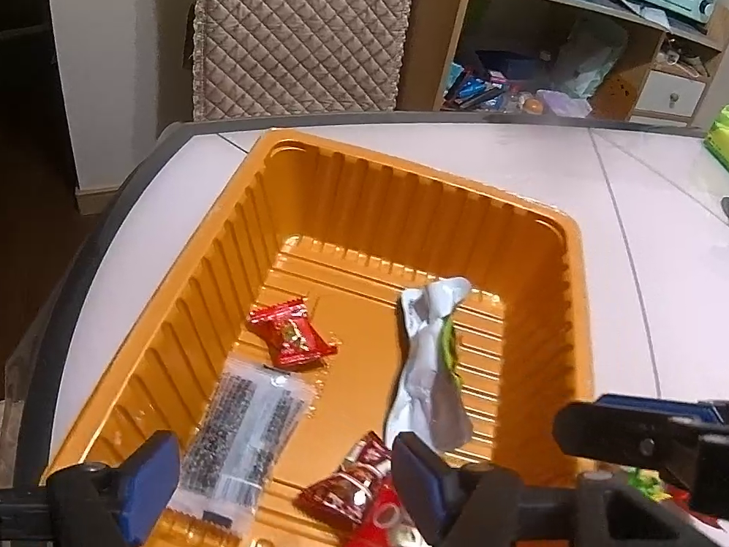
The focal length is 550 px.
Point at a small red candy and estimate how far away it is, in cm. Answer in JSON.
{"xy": [292, 335], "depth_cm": 29.8}
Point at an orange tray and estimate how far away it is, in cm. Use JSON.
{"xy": [170, 315], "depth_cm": 24.6}
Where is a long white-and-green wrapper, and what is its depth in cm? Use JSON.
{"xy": [429, 370], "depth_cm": 28.1}
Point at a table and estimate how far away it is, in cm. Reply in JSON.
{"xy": [681, 257], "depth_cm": 42.1}
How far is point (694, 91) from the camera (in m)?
1.080
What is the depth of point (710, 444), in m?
0.101
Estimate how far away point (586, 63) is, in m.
1.139
